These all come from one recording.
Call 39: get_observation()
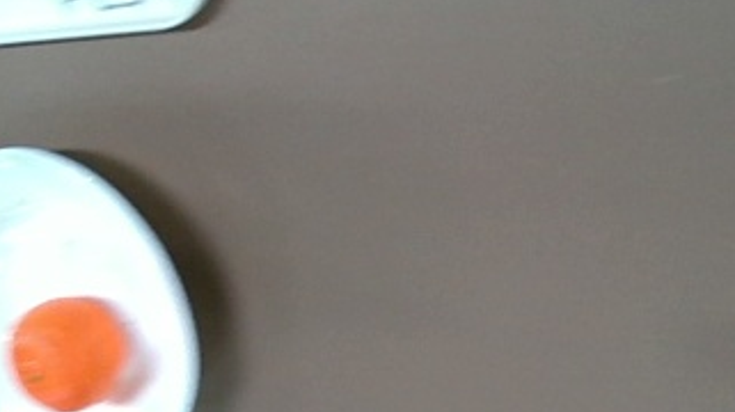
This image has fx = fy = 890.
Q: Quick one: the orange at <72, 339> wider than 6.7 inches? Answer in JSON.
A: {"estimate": false}
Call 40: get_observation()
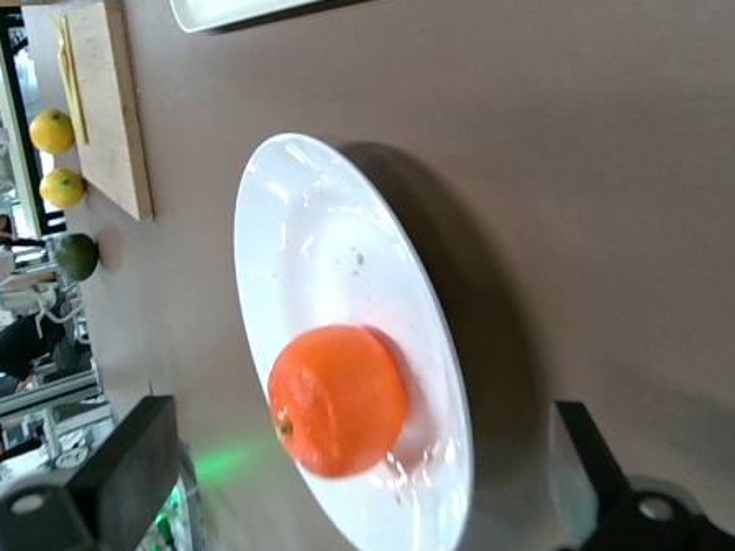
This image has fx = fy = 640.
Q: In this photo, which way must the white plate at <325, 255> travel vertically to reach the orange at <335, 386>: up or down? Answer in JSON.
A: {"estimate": "down"}
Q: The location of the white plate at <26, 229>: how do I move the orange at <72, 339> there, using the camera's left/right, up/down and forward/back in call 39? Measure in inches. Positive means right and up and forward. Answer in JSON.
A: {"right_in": -1.7, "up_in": 2.7, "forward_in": 1.6}
